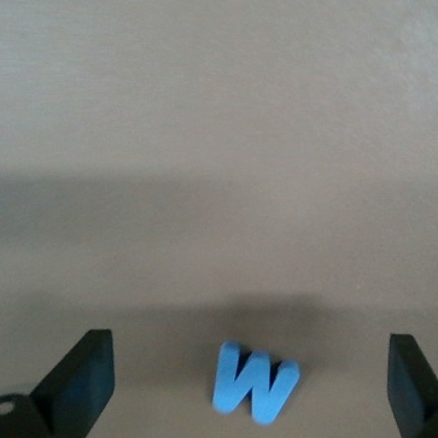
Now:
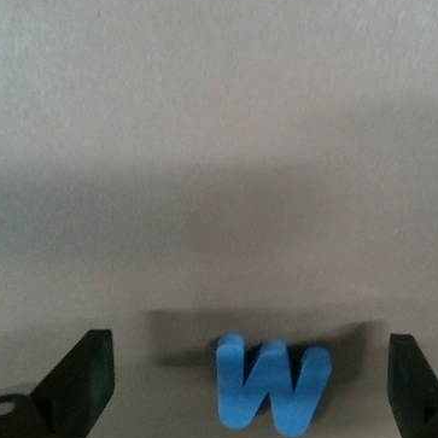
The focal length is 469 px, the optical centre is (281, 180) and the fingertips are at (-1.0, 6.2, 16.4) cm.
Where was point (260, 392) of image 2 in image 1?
[246, 386]
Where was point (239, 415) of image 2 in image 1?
[228, 402]
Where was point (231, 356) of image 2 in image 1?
[228, 358]
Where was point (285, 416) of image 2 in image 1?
[261, 407]
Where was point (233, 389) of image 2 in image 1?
[227, 382]
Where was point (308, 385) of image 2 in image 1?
[281, 387]
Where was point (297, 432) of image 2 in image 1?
[268, 420]
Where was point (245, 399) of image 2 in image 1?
[234, 391]
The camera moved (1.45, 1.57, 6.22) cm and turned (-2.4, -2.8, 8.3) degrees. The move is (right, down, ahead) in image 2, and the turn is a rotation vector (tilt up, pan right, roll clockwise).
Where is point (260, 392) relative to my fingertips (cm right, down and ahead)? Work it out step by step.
Same point in image 1: (246, 386)
Lens distortion: small
With the camera's turn undone = (246, 386) rotated by (2.4, 2.8, -8.3) degrees = (297, 364)
Parallax in x = 297 - 260 = 37 px
Pixels from centre = 297 - 281 = 16 px
Depth = (focal length * move right - pixels from centre * move ahead) / parallax = (469 * 1.45 - 16 * 6.22) / 37 = (680.05 - 99.52) / 37 = 580.53 / 37 = 15.7 cm
Right of the camera = (x - centre x) * depth / focal length = (260 - 281) * 15.7 / 469 = -0.7 cm
Down from the camera = (y - centre y) * depth / focal length = (392 - 180) * 15.7 / 469 = 7.1 cm
From the fingertips = (right, down, depth) - fingertips = (-0.7, 7.1, 15.7) - (-1.0, 6.2, 16.4) = (0.3, 0.9, -0.7) cm
Would the fingertips close on that exact spot? yes
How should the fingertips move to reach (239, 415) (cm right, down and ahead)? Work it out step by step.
Same point in image 1: (228, 402)
Lens distortion: small
With the camera's turn undone = (228, 402) rotated by (2.4, 2.8, -8.3) degrees = (282, 381)
Parallax in x = 282 - 239 = 43 px
Pixels from centre = 282 - 281 = 1 px
Depth = (focal length * move right - pixels from centre * move ahead) / parallax = (469 * 1.45 - 1 * 6.22) / 43 = (680.05 - 6.22) / 43 = 673.83 / 43 = 15.7 cm
Right of the camera = (x - centre x) * depth / focal length = (239 - 281) * 15.7 / 469 = -1.4 cm
Down from the camera = (y - centre y) * depth / focal length = (415 - 180) * 15.7 / 469 = 7.9 cm
From the fingertips = (right, down, depth) - fingertips = (-1.4, 7.9, 15.7) - (-1.0, 6.2, 16.4) = (-0.4, 1.7, -0.7) cm
Would the fingertips close on that exact spot? maybe
